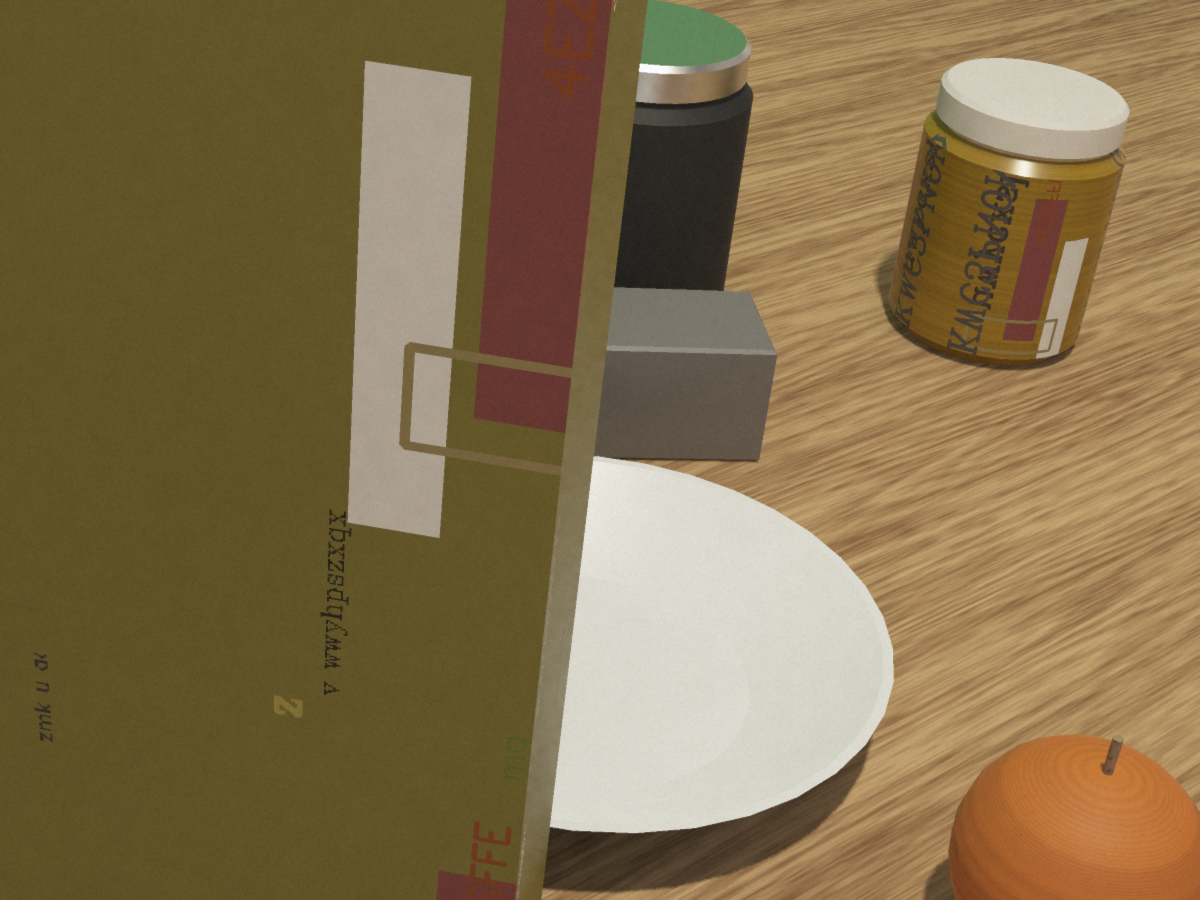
1. Not the length, the width: how wide is the jar at [1008, 210]? (Unit: mm)
roughly 74 mm
2. Length of the jar at [1008, 210] (longest side)? (Unit: mm)
roughly 118 mm
